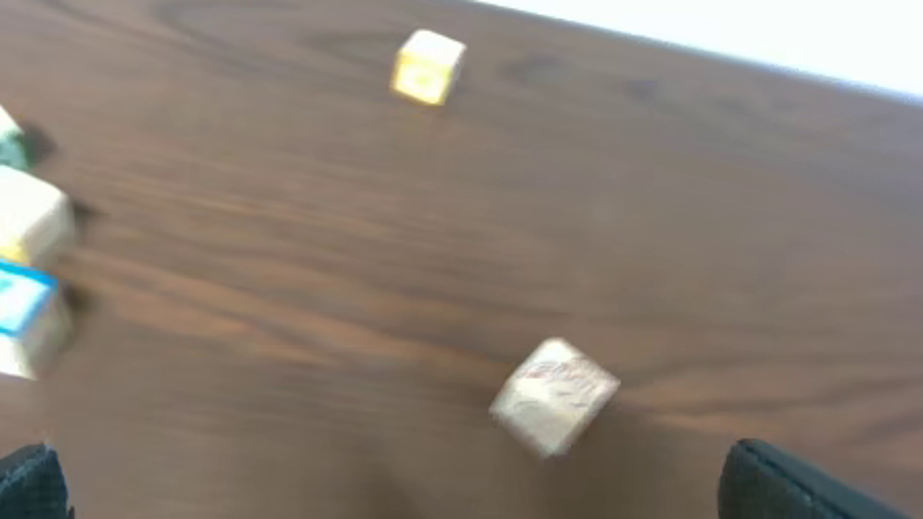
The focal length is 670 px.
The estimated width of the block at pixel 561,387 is 1.3 in.
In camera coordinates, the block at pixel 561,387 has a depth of 10.4 in.
